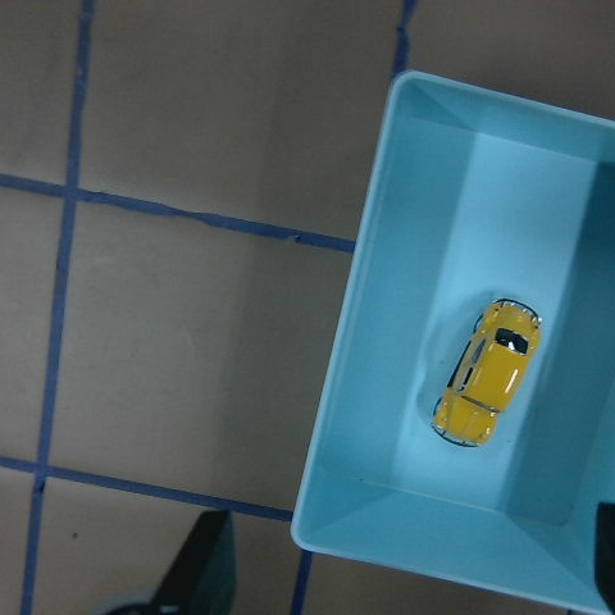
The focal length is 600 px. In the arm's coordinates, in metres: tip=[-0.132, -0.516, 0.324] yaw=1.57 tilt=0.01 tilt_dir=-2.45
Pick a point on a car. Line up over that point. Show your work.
Car: at (484, 381)
Spot straight below the gripper: (384, 337)
Offset right in the picture: about 0.074 m
Offset up in the picture: about -0.029 m
Picture right, in the arm's axes = (cos(yaw), sin(yaw)) = (cos(1.57), sin(1.57)) = (0.001, 1.000)
Picture up, in the arm's axes = (-sin(yaw), cos(yaw)) = (-1.000, 0.001)
Move = offset right * picture right + offset up * picture up = 0.074 * (0.001, 1.000) + (-0.029) * (-1.000, 0.001) = (0.029, 0.074) m
Goal = tip + move = (-0.132, -0.516) + (0.029, 0.074) = (-0.103, -0.442) m
Length of the move = sqrt(0.029^2 + 0.074^2) = 0.079 m
Lined up before the move (within 0.02 m)? 0.079 >= 0.02, so no
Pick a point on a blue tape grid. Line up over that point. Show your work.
Blue tape grid: at (69, 192)
Spot straight below the gripper: (384, 337)
Offset right in the picture: about -0.247 m
Offset up in the picture: about 0.123 m
Picture right, in the arm's axes = (cos(yaw), sin(yaw)) = (cos(1.57), sin(1.57)) = (0.001, 1.000)
Picture up, in the arm's axes = (-sin(yaw), cos(yaw)) = (-1.000, 0.001)
Move = offset right * picture right + offset up * picture up = -0.247 * (0.001, 1.000) + 0.123 * (-1.000, 0.001) = (-0.123, -0.247) m
Goal = tip + move = (-0.132, -0.516) + (-0.123, -0.247) = (-0.255, -0.763) m
Length of the move = sqrt((-0.123)^2 + (-0.247)^2) = 0.276 m
Lined up before the move (within 0.02 m)? 0.276 >= 0.02, so no
